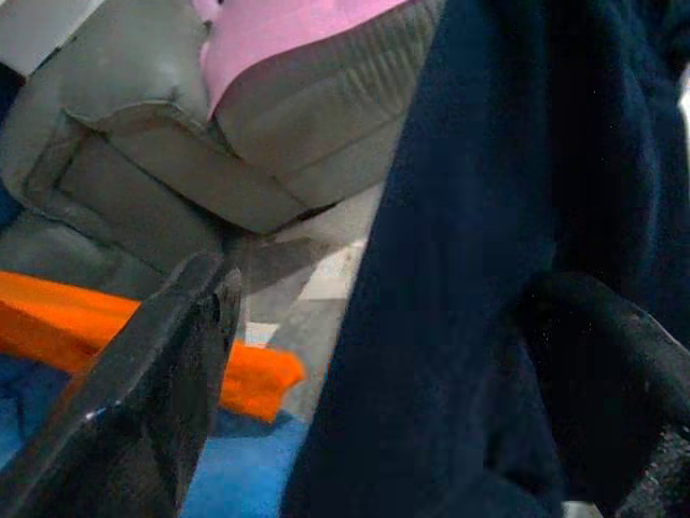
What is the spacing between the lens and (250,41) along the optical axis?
76.8 centimetres

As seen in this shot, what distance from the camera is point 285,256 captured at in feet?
3.545

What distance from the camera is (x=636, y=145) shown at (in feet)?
0.278

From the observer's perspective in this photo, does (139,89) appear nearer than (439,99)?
No

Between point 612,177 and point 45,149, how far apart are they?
92.8 centimetres

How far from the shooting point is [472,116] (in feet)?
0.262

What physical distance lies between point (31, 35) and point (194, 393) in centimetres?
106.3

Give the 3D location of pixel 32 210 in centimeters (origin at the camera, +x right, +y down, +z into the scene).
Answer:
(-61.9, -9.7, 85.0)

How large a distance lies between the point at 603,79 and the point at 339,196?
94.8 centimetres

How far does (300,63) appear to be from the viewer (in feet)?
2.358

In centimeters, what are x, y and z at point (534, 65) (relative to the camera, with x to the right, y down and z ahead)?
(3.5, -3.7, 8.1)

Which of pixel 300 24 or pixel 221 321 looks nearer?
pixel 221 321

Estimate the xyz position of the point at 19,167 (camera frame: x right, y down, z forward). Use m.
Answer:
(-0.602, -0.170, 0.794)

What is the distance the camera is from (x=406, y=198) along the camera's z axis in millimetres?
76

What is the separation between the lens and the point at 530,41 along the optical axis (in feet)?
0.261

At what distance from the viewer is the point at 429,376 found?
0.075 metres

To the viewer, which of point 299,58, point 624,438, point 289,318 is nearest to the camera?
point 624,438

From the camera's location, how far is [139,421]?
5.7 cm

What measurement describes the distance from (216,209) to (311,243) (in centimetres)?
23.6

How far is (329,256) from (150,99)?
1.617ft

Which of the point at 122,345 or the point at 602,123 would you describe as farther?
the point at 602,123

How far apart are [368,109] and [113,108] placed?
44.1 cm

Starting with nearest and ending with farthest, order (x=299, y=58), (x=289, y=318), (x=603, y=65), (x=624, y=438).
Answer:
(x=624, y=438)
(x=603, y=65)
(x=299, y=58)
(x=289, y=318)
